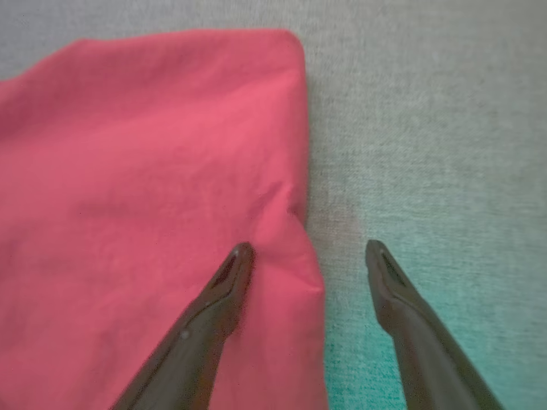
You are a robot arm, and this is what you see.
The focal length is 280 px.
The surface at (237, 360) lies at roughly 10 cm from the camera.
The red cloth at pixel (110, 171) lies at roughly 12 cm from the camera.
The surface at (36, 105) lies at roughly 13 cm from the camera.
